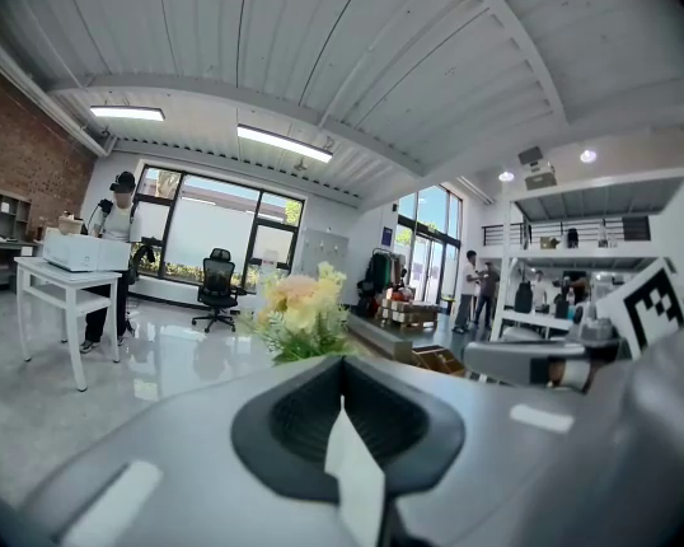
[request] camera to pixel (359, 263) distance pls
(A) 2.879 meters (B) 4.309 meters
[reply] B
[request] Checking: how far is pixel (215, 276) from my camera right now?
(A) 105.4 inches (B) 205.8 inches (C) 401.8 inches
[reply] A
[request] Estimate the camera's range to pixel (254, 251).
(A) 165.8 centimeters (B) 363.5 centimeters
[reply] B
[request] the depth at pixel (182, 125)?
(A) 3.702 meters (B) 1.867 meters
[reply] B
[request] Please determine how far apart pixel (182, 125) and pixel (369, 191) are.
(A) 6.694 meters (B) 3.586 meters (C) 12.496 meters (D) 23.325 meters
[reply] B
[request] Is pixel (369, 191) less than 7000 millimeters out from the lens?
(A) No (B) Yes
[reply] B
